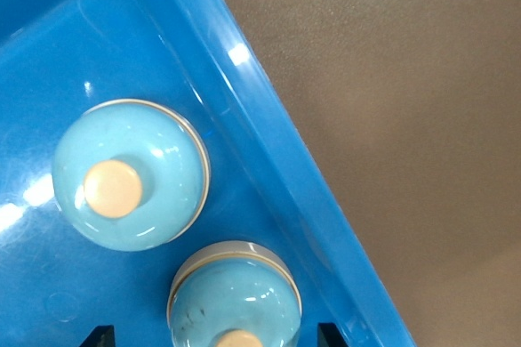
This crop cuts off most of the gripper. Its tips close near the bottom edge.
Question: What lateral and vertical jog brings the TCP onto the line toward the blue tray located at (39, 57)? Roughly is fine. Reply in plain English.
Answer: Slide 7 centimeters to the left and 12 centimeters up.

